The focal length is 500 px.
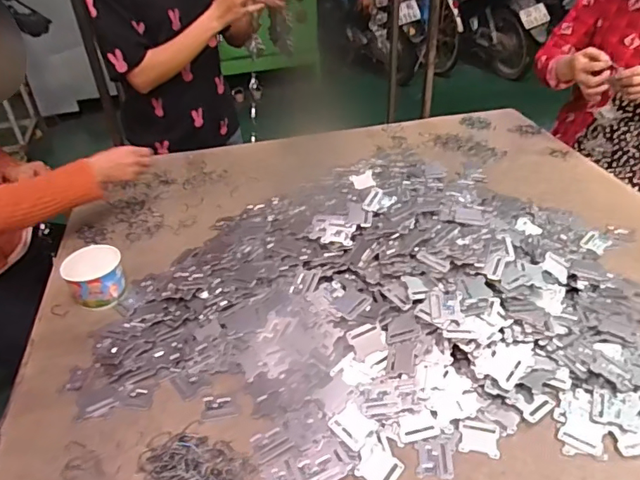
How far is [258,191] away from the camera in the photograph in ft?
3.866

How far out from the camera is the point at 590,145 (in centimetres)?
133.3

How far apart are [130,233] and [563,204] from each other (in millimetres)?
934

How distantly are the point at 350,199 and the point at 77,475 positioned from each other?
1.799 ft

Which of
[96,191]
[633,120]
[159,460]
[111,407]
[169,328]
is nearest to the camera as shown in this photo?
[159,460]

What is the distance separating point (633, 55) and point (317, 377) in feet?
3.898

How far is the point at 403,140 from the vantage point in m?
1.346

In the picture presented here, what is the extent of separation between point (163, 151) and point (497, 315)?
39.49 inches

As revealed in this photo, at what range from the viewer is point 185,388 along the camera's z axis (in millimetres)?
699

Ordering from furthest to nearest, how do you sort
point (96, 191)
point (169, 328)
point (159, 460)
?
1. point (96, 191)
2. point (169, 328)
3. point (159, 460)

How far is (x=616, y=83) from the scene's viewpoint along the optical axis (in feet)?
3.729

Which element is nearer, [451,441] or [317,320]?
[451,441]

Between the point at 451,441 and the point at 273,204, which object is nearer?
the point at 451,441

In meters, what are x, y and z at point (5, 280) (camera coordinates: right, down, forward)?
(-0.655, 0.084, 1.033)

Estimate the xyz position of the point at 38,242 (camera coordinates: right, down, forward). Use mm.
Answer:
(-616, 6, 1085)

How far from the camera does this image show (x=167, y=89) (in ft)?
4.269

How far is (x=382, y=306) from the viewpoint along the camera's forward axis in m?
0.712

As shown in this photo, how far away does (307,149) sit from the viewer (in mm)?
1268

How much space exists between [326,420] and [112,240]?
61.8 cm

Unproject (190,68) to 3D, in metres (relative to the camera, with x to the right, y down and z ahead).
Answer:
(-0.340, -0.452, 1.303)

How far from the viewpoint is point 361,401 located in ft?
2.081

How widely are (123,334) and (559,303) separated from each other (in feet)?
2.202

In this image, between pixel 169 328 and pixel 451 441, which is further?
pixel 169 328
